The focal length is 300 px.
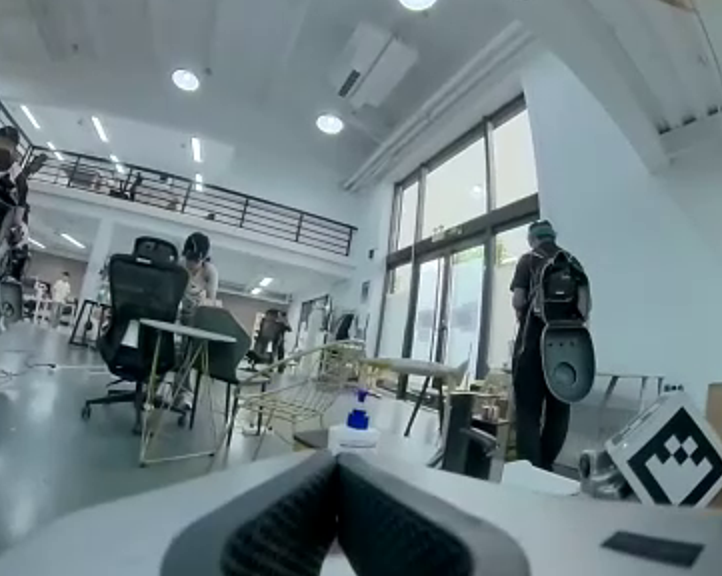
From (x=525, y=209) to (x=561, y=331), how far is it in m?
2.083

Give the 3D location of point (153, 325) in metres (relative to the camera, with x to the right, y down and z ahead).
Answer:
(-0.960, 0.169, 1.201)

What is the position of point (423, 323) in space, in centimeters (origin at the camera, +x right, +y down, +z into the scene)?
(96.9, 54.2, 464.5)

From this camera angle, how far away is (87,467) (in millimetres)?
834

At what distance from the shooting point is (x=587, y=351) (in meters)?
1.539

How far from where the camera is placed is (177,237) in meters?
4.915

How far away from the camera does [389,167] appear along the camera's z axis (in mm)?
5741

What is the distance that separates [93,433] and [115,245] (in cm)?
493.0

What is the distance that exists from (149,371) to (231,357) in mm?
495

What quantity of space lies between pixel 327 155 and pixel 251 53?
272.9cm

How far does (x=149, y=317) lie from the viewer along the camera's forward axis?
1.466 meters

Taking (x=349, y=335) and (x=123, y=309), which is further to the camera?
(x=349, y=335)

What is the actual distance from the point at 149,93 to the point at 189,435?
6.845 m

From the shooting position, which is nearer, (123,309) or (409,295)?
(123,309)

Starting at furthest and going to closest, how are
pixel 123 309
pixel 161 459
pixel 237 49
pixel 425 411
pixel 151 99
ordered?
1. pixel 151 99
2. pixel 237 49
3. pixel 425 411
4. pixel 123 309
5. pixel 161 459

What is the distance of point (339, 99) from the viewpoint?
5187 millimetres

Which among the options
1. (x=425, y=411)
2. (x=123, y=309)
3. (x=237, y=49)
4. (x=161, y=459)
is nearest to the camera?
(x=161, y=459)

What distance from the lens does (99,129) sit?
553.0cm

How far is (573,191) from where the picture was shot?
2.540 metres

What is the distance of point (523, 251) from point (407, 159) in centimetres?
308.0

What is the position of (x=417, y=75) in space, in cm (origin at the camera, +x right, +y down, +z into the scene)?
(97.5, -351.7, 440.0)

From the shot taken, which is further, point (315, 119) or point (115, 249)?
point (315, 119)

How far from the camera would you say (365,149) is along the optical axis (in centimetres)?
628.9
